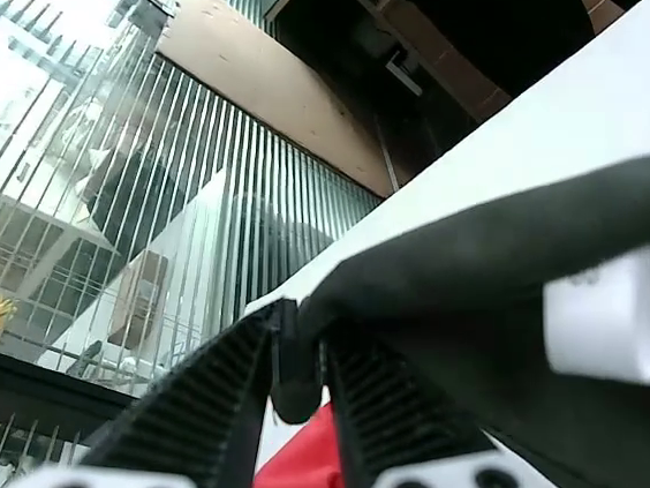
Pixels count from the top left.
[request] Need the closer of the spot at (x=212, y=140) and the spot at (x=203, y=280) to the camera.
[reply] From the camera's viewpoint, the closer of the spot at (x=212, y=140) and the spot at (x=203, y=280) is the spot at (x=203, y=280).
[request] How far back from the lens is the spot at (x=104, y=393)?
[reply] The spot at (x=104, y=393) has a depth from the camera of 565 mm.
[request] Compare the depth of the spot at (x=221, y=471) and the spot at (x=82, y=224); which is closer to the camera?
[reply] Looking at the spot at (x=221, y=471) and the spot at (x=82, y=224), what sits nearer the lens is the spot at (x=221, y=471).
